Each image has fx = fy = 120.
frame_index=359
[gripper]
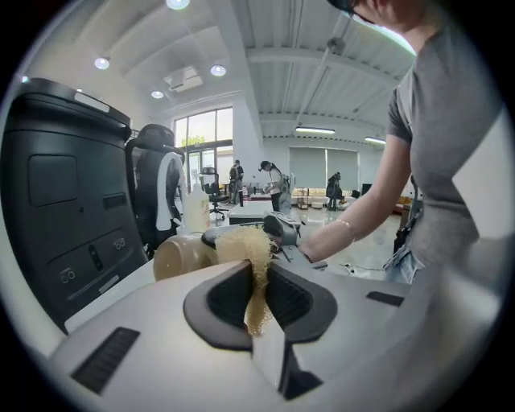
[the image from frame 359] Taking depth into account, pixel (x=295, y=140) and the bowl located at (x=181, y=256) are 5.26 m apart.
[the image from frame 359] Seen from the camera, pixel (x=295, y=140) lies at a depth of 4.42 m.
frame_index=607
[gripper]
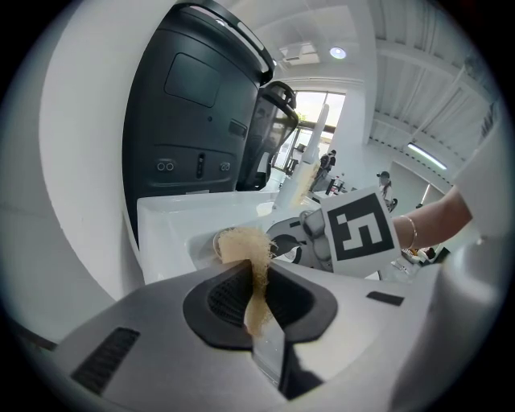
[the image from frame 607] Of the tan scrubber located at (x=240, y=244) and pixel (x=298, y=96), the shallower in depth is the tan scrubber located at (x=240, y=244).
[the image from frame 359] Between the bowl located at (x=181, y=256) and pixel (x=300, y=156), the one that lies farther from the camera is pixel (x=300, y=156).
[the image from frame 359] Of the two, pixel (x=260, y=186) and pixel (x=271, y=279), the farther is pixel (x=260, y=186).
